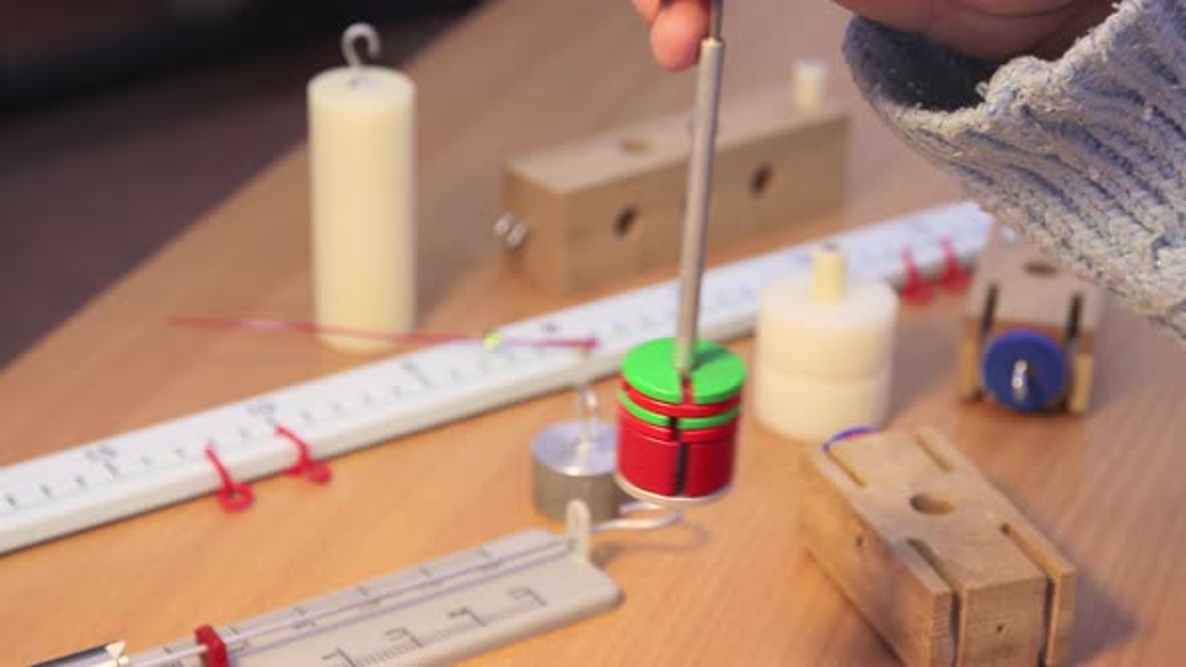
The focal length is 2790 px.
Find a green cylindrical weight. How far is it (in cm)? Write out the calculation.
Location: (668, 382)
Opposite edges: (622, 366), (744, 376)
Span in the image = √((744 − 622)² + (376 − 366)²) = 122 px
Real span ≈ 2.8 cm
Depth = focal length × real span ÷ span in the image = 2790 × 2.8 ÷ 122 = 64.0 cm
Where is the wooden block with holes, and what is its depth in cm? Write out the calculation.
Location: (650, 181)
Opposite edges: (521, 230), (847, 141)
Span in the image = √((847 − 521)² + (230 − 141)²) = 338 px
Real span ≈ 10.6 cm
Depth = focal length × real span ÷ span in the image = 2790 × 10.6 ÷ 338 = 87.5 cm
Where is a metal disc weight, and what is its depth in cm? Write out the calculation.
Location: (577, 469)
Opposite edges: (563, 422), (594, 521)
Span in the image = √((594 − 563)² + (521 − 422)²) = 104 px
Real span ≈ 2.8 cm
Depth = focal length × real span ÷ span in the image = 2790 × 2.8 ÷ 104 = 75.1 cm
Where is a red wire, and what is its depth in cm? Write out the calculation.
Location: (378, 334)
Opposite edges: (169, 322), (596, 346)
Span in the image = √((596 − 169)² + (346 − 322)²) = 428 px
Real span ≈ 12.9 cm
Depth = focal length × real span ÷ span in the image = 2790 × 12.9 ÷ 428 = 84.1 cm
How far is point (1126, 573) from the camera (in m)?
0.74
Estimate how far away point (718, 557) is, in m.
0.74
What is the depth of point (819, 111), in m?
0.91
